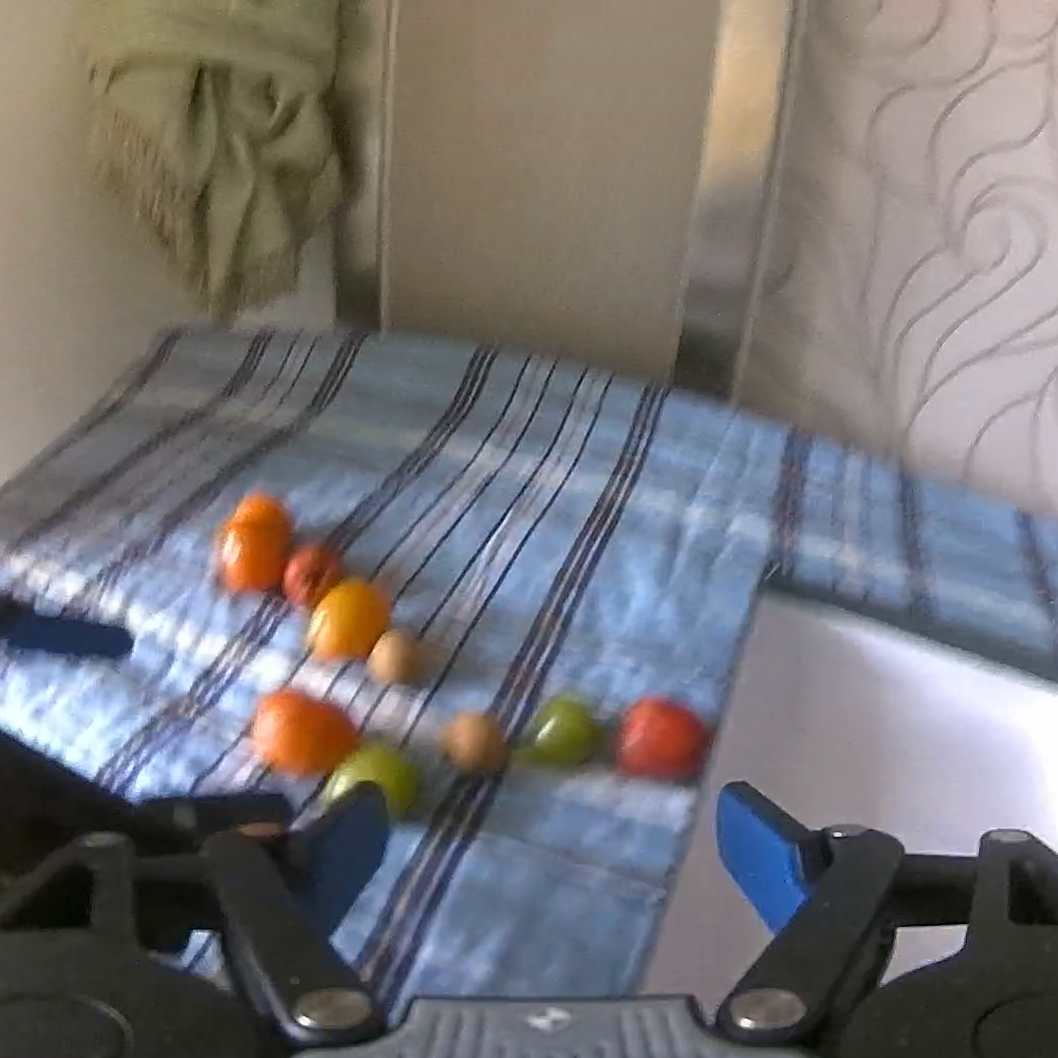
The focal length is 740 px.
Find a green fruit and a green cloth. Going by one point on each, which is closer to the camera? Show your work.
Green fruit: at (565, 732), depth ≈ 27.3 cm
Green cloth: at (210, 128), depth ≈ 46.9 cm
Compare the depths: 27.3 < 46.9
Closer to the camera: green fruit
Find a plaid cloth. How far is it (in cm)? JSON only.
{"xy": [570, 529], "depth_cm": 41.2}
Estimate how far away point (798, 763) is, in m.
0.286
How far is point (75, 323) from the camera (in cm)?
53.9
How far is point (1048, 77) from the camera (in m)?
0.373
